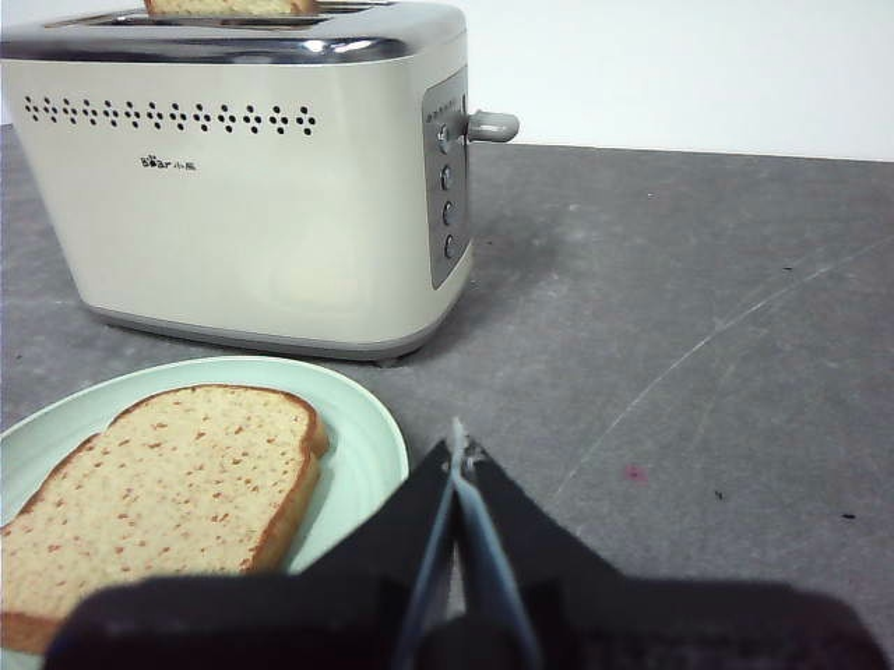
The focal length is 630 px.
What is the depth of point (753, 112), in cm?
66.9
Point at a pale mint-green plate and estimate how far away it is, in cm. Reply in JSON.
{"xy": [366, 434], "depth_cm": 30.7}
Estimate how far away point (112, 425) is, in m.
0.30
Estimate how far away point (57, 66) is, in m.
0.31
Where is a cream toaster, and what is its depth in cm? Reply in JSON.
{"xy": [253, 210], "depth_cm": 31.9}
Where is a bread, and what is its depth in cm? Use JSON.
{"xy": [155, 489], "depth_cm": 26.7}
